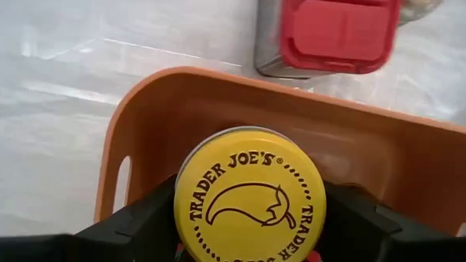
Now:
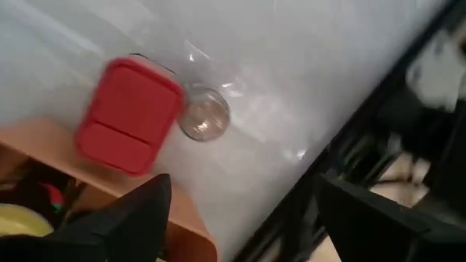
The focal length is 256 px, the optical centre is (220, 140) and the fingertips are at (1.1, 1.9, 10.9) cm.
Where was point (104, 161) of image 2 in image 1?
[329, 57]
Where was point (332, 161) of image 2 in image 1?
out of view
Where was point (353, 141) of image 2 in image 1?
out of view
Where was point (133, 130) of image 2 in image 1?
out of view
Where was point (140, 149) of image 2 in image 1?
[374, 18]
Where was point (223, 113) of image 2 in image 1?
out of view
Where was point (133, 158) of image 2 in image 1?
[366, 37]
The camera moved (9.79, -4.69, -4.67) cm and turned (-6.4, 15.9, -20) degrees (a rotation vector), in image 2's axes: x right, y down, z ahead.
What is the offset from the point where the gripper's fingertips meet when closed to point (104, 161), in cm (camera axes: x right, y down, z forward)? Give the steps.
Match in image 1: (329, 57)
Lens distortion: small
With the camera's turn undone = (329, 57) rotated by (6.4, -15.9, 20) degrees = (280, 62)
Disparity in x = 280 - 104 = 176 px
Pixels from centre = 280 - 220 = 60 px
Depth = (focal length * move right - pixels from centre * move ahead) / disparity = (256 * 9.79 - 60 * (-4.67)) / 176 = (2506.24 - (-280.2)) / 176 = 2786.44 / 176 = 15.8 cm
Right of the camera = (x - centre x) * depth / focal length = (104 - 220) * 15.8 / 256 = -7.2 cm
Down from the camera = (y - centre y) * depth / focal length = (161 - 140) * 15.8 / 256 = 1.3 cm
Offset = (right, down, depth) - fingertips = (-7.2, 1.3, 15.8) - (1.1, 1.9, 10.9) = (-8.3, -0.6, 4.9) cm
Between the fingers? no
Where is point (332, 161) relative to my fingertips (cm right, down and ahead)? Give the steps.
Match in image 1: out of view, so can't triangulate
Depth: about 27.1 cm
Right of the camera = (x - centre x) * depth / focal length = (332 - 220) * 27.1 / 256 = 11.9 cm
Down from the camera = (y - centre y) * depth / focal length = (161 - 140) * 27.1 / 256 = 2.2 cm
Offset = (right, down, depth) - fingertips = (11.9, 2.2, 27.1) - (1.1, 1.9, 10.9) = (10.8, 0.3, 16.2) cm
Between the fingers? no
